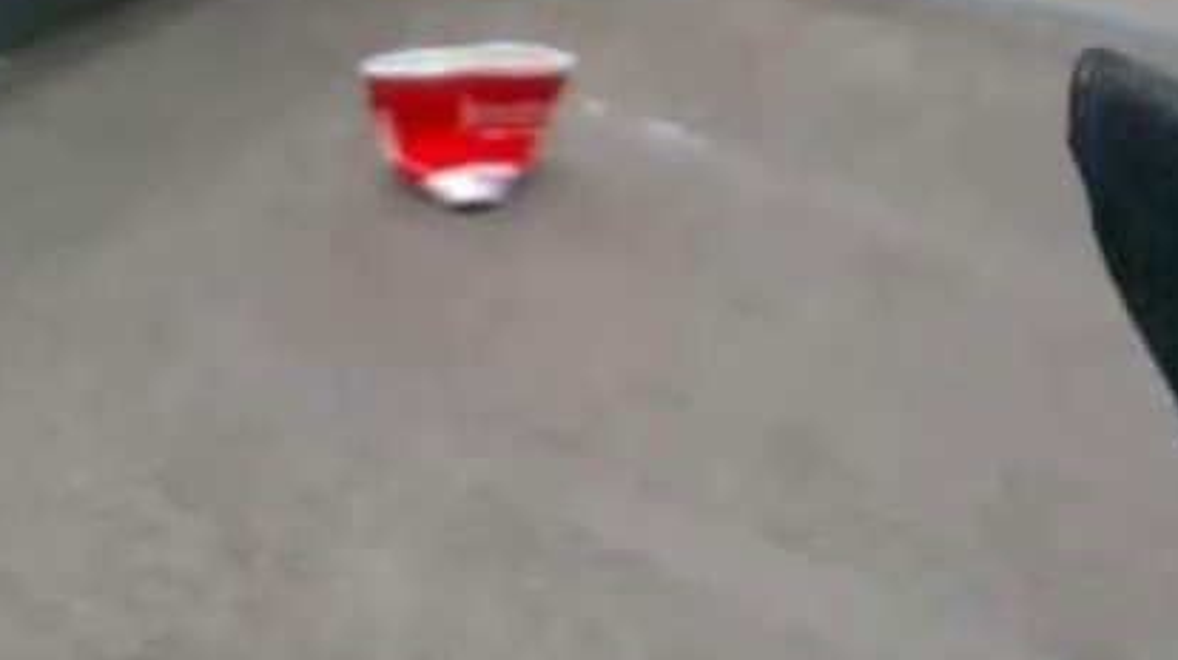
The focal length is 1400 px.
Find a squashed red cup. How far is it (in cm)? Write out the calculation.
Pixel: (465, 118)
Opposite edges: (380, 133), (550, 123)
Span in pixels = √((550 - 380)² + (133 - 123)²) = 170 px
Actual span ≈ 12.8 cm
Distance from the camera = focal length × actual span / span in pixels = 1400 × 12.8 / 170 = 105.4 cm
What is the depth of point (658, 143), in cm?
112.8
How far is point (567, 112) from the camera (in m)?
1.172
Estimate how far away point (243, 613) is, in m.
0.708
